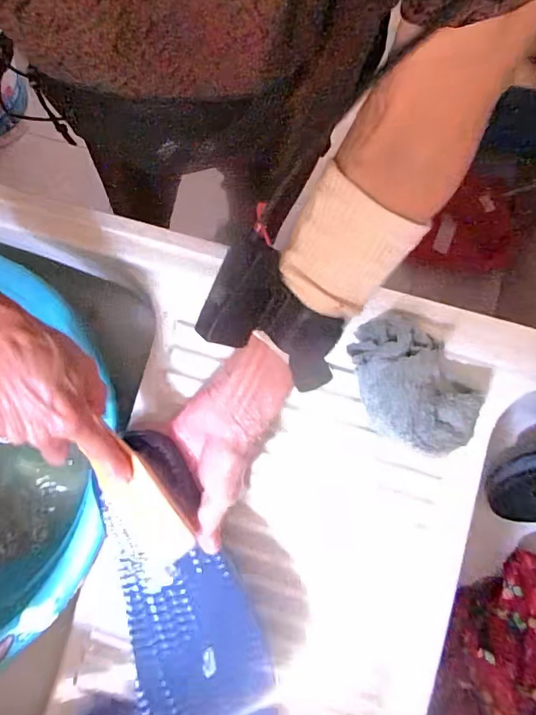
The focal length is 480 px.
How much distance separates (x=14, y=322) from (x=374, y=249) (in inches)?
8.98

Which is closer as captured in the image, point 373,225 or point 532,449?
point 373,225

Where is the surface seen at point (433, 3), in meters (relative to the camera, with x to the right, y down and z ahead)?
(0.064, -0.141, 0.175)

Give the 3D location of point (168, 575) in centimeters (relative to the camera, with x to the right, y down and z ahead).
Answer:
(-8.5, 16.2, 40.7)

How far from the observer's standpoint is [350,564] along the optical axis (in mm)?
502

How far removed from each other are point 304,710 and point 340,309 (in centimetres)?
39.6

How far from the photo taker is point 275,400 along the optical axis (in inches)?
14.04

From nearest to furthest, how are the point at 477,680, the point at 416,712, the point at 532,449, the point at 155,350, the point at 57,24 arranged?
the point at 57,24, the point at 155,350, the point at 416,712, the point at 477,680, the point at 532,449

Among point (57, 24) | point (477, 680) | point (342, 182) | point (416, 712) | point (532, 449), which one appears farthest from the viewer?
point (532, 449)

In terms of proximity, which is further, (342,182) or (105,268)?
(105,268)

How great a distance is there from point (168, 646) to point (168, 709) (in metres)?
0.04

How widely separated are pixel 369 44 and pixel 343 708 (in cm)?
53.0

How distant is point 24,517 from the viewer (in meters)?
0.54

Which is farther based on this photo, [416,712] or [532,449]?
[532,449]

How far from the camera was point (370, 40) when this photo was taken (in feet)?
0.64

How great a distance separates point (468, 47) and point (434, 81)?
20 mm

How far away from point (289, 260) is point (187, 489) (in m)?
0.21

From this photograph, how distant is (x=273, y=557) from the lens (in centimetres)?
45.9

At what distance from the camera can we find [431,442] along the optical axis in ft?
1.35

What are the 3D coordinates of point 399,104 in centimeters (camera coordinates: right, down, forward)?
(6.4, -13.1, 23.2)

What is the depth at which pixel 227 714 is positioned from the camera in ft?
1.36

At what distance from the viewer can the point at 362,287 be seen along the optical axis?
294 millimetres

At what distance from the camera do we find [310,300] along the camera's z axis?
1.020 ft
